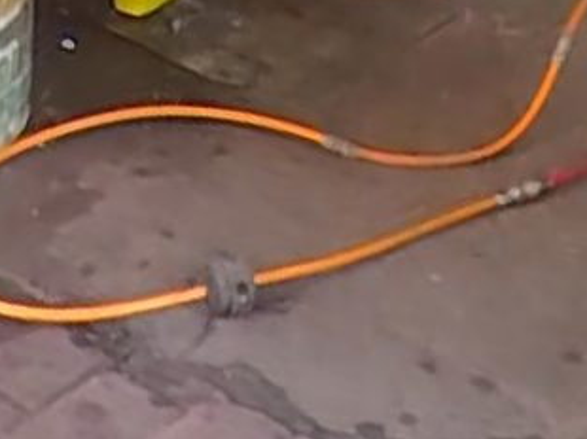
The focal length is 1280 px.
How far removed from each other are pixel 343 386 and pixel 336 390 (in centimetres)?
1.1

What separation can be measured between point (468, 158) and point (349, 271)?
0.29 m

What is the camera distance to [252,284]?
4.278 feet

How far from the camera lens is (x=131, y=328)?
1323mm

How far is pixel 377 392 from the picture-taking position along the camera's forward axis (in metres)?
1.28

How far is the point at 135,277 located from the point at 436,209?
0.38m

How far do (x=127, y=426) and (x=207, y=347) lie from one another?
0.14 metres

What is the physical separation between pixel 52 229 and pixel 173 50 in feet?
1.54

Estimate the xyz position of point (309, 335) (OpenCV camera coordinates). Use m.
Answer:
(0.017, 0.120, 1.339)

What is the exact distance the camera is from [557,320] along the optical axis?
141.5 cm

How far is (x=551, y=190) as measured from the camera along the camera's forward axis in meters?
1.54

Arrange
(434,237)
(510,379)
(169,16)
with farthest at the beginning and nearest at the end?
(169,16)
(434,237)
(510,379)

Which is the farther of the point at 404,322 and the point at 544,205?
the point at 544,205

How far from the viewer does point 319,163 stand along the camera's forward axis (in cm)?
159.8

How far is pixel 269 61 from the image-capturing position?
1771 millimetres

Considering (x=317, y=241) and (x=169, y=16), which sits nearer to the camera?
(x=317, y=241)

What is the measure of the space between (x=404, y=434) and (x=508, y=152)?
0.47 meters

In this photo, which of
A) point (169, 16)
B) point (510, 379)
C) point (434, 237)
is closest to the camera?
point (510, 379)

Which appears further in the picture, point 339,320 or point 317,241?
point 317,241

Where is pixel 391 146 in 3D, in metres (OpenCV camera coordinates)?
(0.126, -0.094, 1.645)

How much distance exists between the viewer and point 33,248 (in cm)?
140.8

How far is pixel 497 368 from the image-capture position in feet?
4.28

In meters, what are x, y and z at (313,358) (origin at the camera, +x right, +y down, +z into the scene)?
(0.020, 0.141, 1.315)
